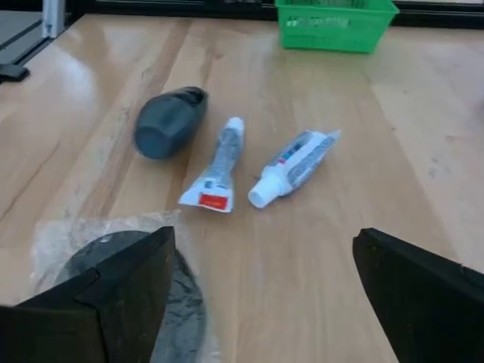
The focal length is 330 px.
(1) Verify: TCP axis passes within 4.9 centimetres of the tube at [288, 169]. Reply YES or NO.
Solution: YES
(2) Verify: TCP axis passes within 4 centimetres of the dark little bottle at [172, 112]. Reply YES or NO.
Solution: NO
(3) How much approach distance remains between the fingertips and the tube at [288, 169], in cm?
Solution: Approx. 12.8 centimetres
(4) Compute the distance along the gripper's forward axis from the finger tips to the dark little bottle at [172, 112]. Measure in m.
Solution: Approx. 0.160 metres
